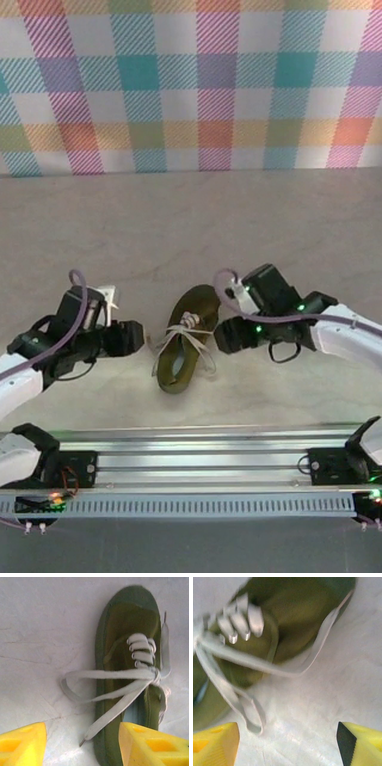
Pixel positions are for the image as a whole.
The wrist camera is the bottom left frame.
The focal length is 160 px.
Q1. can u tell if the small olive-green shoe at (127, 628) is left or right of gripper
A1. Right, no doubt.

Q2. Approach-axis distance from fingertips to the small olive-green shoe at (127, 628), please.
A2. Something like 14.4 cm.

